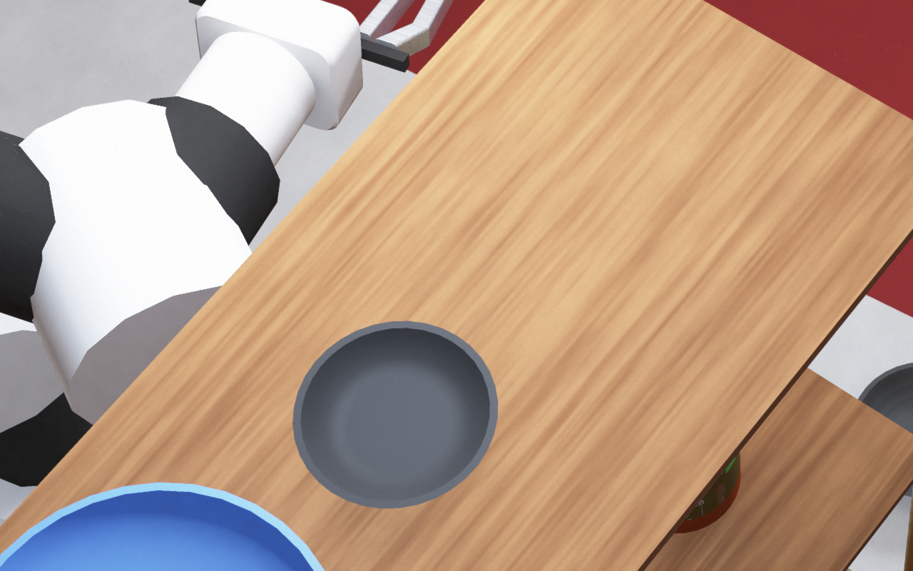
Q1. Find the depth of the spot at 6,429.
A1. 134.5 cm

Q2. Depth reading at the bowl near 395,415?
A2. 86.8 cm

Q3. Give me the depth of the spot at 48,445.
A3. 141.1 cm

Q4. Distance of the spot at 48,445 relative to the bowl near 395,415?
A4. 58.9 cm

Q5. Please tell me the depth of the spot at 177,327 as seen from the camera.
A5. 99.8 cm

Q6. Which lies at a shorter distance from the camera: the spot at 468,400 or the spot at 145,365?
A6. the spot at 468,400

Q7. Guess how far the spot at 6,471 is from the lens.
A7. 143.3 cm

Q8. I'm wondering how far the spot at 6,429 is from the spot at 650,319.
A8. 57.6 cm

